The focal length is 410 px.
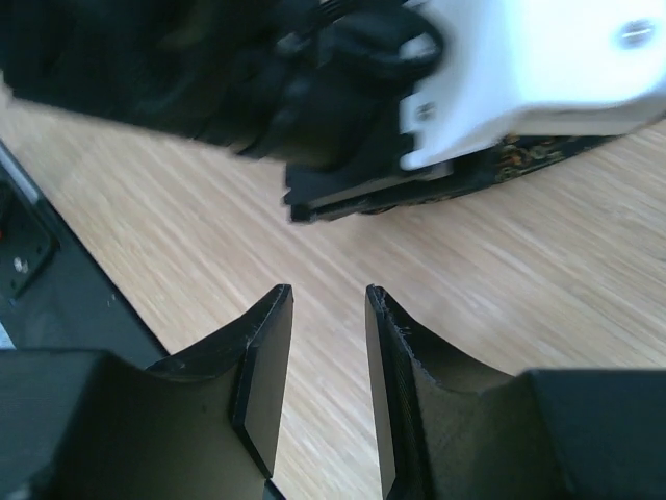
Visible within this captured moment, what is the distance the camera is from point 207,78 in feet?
0.346

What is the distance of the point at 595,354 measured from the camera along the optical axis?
0.210 meters

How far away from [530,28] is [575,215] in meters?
0.168

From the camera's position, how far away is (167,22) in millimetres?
84

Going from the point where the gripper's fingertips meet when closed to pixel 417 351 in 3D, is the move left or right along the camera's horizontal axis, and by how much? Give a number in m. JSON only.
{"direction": "right", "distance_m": 0.021}

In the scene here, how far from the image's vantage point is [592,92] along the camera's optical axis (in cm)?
9.5

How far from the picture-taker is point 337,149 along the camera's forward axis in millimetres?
146

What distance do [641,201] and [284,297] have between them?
20.6 centimetres

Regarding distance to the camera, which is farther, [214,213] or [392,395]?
[214,213]

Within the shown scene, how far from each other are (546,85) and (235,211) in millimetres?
253

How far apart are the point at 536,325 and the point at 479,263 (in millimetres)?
46

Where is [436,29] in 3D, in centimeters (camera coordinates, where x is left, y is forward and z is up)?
(-3.1, 12.2, 6.6)

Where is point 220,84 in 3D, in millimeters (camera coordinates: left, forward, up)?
(31, 110, 44)

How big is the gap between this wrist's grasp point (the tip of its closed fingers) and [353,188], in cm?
4.2

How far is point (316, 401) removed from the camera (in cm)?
25.7

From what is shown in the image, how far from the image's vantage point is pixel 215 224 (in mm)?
319

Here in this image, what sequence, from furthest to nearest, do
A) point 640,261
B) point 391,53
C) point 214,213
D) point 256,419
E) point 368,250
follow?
1. point 214,213
2. point 368,250
3. point 640,261
4. point 391,53
5. point 256,419

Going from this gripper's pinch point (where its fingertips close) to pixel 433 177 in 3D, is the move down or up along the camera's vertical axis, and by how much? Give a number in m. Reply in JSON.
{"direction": "up", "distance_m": 0.043}

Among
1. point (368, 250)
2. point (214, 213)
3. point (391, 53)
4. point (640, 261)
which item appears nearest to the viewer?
point (391, 53)

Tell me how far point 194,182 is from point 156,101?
0.788ft

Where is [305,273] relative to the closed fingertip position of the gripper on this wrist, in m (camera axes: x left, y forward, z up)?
(0.017, 0.132, 0.002)

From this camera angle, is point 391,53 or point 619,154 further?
point 619,154

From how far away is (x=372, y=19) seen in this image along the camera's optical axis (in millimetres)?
135

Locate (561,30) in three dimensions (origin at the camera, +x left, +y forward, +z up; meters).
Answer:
(-0.050, 0.090, 0.049)

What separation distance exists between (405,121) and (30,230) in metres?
0.399

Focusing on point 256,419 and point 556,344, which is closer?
point 256,419

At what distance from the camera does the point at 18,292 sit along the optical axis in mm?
371
